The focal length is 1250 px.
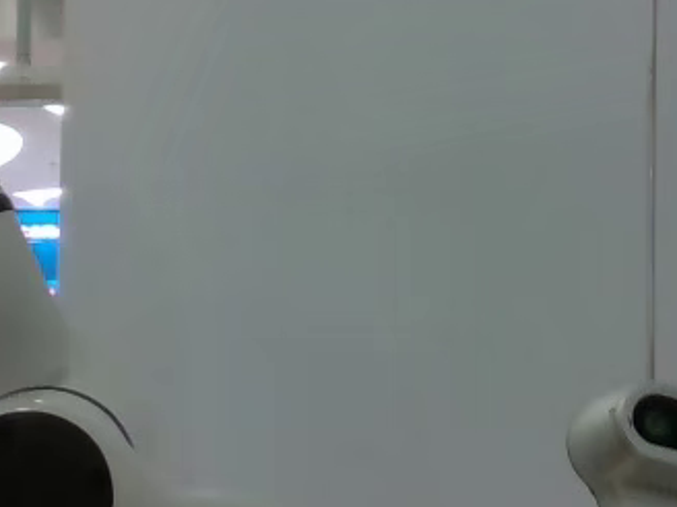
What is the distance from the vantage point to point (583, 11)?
790 millimetres

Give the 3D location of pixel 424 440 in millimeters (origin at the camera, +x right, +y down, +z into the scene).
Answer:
(55, 120, 798)

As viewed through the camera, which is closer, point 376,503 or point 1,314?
point 1,314

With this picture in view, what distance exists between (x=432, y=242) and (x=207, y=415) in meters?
0.186

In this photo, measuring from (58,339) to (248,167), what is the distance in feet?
1.209

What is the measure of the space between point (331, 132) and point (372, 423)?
19.1 cm

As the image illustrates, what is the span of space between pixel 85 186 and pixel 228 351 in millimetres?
145

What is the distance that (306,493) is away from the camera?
0.810 metres

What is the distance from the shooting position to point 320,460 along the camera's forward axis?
80.9cm

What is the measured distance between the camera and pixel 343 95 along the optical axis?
0.815 m

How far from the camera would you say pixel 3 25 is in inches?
151.66

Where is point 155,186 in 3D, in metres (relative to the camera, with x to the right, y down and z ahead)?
(-0.120, -0.044, 0.830)

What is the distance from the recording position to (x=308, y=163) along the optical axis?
0.816 m

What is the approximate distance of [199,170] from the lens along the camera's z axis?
0.827 meters

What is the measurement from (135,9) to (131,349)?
0.740 feet

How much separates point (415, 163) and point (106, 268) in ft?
0.708

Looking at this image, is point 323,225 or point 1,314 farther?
point 323,225

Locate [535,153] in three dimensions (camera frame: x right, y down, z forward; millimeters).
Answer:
(125, -64, 790)

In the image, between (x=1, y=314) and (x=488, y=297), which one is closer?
(x=1, y=314)

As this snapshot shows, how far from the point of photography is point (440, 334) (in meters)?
0.797

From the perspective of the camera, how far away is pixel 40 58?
362.0 centimetres
